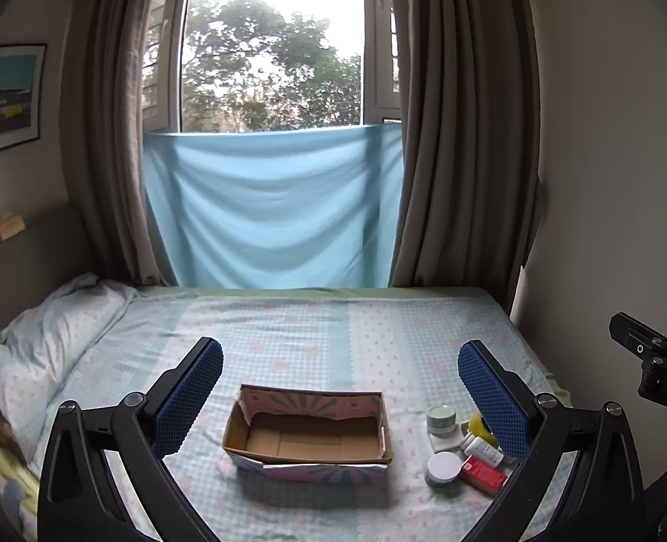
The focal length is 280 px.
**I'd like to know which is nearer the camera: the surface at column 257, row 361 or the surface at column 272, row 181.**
the surface at column 257, row 361

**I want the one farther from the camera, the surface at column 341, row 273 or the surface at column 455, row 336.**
the surface at column 341, row 273

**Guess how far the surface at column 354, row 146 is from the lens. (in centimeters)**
about 93.2 cm

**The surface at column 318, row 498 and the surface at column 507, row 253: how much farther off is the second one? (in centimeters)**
about 54.9 cm

